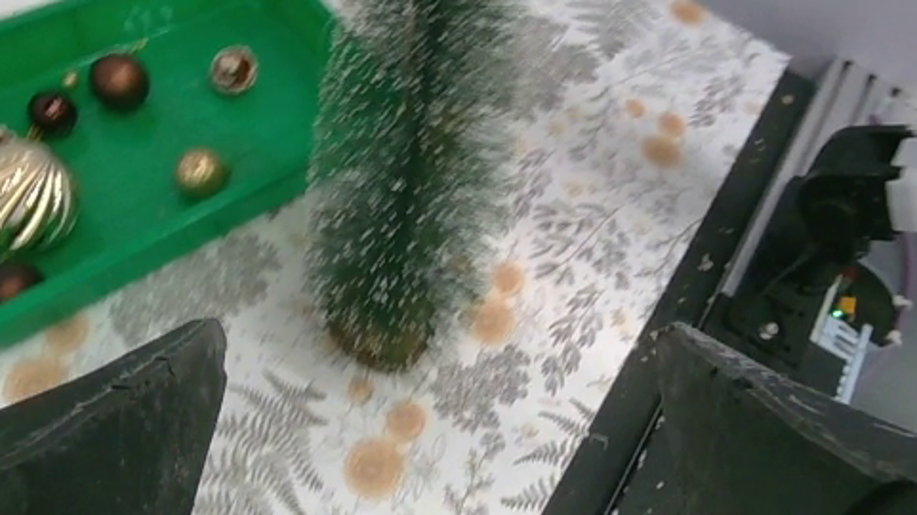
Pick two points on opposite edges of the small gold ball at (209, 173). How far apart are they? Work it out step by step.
Real size ~ 4.1 cm
Edge pixels: (176, 173), (229, 173)
Size in pixels = 229 - 176 = 53 px
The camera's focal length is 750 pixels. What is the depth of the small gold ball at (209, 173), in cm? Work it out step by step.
Depth = focal length * real size / size in pixels = 750 * 4.1 / 53 = 58.0 cm
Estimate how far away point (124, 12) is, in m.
0.640
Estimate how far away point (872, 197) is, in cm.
54.1
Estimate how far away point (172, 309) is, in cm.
54.8
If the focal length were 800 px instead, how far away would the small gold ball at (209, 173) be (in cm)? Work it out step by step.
Depth = focal length * real size / size in pixels = 800 * 4.1 / 53 = 61.9 cm
